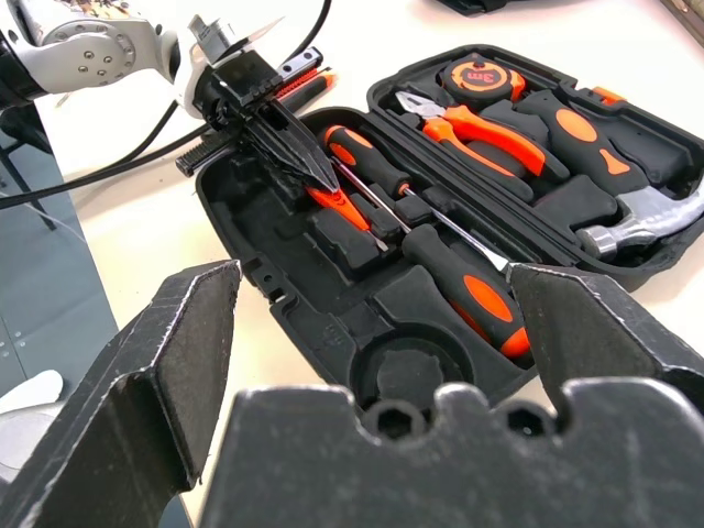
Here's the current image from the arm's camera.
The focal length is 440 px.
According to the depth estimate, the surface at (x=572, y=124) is 11.7 inches from the camera.
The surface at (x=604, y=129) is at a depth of 11.9 inches.
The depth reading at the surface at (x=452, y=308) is 8.9 inches.
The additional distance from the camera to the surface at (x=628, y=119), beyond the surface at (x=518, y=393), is 3.9 inches.
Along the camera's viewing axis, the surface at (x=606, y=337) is 2.7 inches out.
